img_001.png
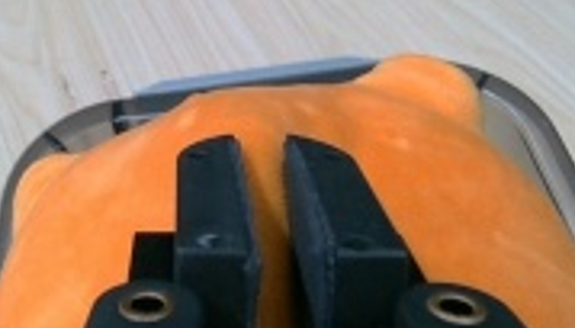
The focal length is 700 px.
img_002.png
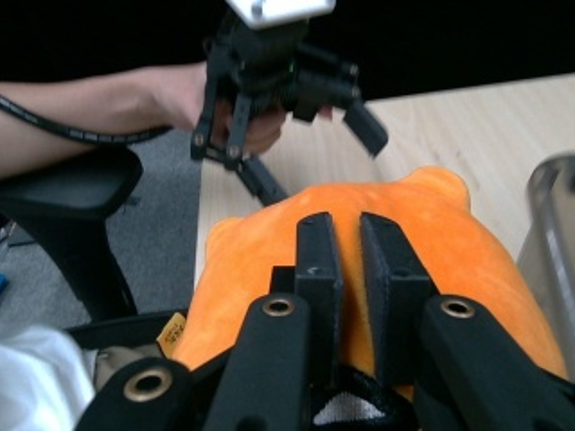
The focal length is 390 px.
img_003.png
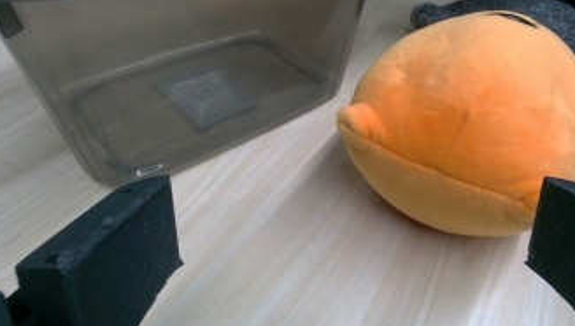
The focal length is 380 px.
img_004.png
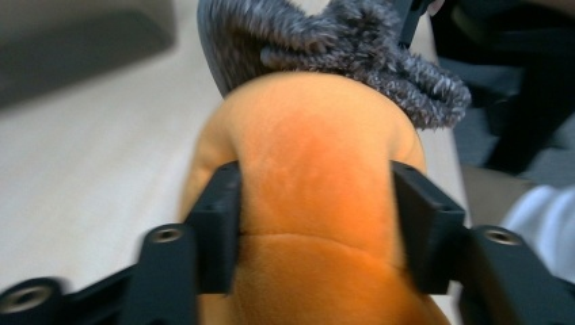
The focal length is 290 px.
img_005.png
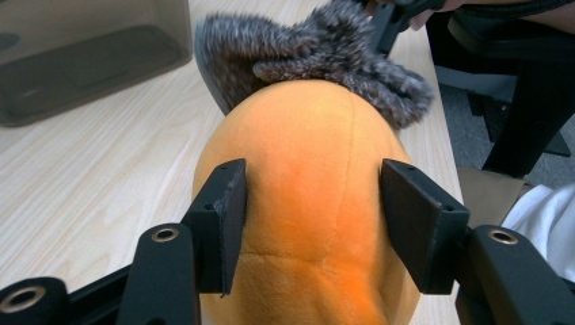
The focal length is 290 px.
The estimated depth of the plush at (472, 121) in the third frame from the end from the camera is 15.6 centimetres.
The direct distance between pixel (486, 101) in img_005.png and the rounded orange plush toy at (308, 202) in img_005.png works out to 153.2 centimetres.
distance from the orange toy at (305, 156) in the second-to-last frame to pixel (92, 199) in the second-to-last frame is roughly 17.7 centimetres
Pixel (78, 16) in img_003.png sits 15.4 centimetres from the camera.
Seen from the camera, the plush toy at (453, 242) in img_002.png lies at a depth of 9.8 centimetres.
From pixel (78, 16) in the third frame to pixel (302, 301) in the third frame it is 15.7 centimetres.
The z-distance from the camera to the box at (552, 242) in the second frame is 19.1 centimetres.
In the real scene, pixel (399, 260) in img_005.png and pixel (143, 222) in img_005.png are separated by 17.4 centimetres, point to point.
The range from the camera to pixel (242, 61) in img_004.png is 12.8 centimetres.
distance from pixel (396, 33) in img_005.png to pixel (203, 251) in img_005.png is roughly 14.3 centimetres
